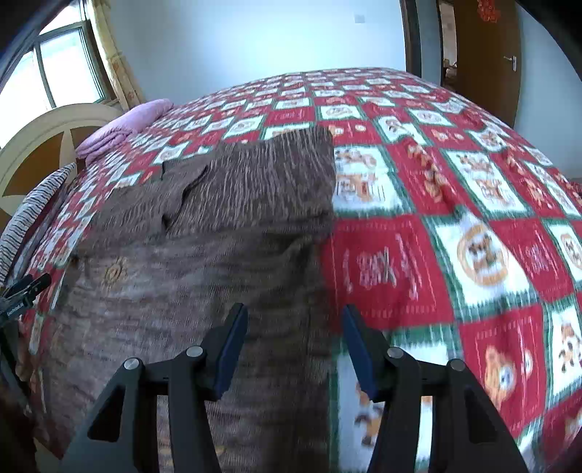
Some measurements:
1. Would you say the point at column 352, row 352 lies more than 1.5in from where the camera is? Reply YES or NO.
YES
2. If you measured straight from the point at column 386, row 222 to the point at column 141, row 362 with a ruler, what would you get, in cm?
roughly 19.2cm
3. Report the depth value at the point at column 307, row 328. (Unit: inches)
roughly 5.0in
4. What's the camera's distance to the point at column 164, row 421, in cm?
roughly 9.9cm
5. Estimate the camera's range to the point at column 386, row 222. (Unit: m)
roughly 0.179m
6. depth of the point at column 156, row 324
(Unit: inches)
roughly 5.8in
